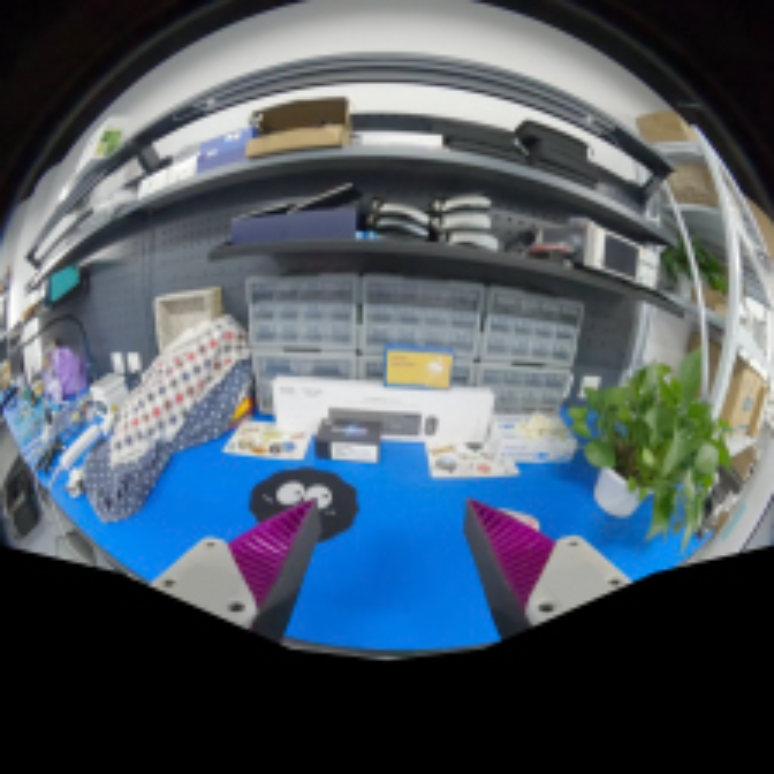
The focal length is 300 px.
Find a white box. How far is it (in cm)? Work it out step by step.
Position in the image: (464, 416)
Edges: (273, 404), (490, 417)
Size in pixels = √((490 − 273)² + (417 − 404)²) = 217 px
True size ≈ 54.3 cm
Depth = focal length × true size ÷ size in pixels = 300 × 54.3 ÷ 217 = 75.1 cm
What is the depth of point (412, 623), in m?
0.32
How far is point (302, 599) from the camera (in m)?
0.34
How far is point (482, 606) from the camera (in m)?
0.34
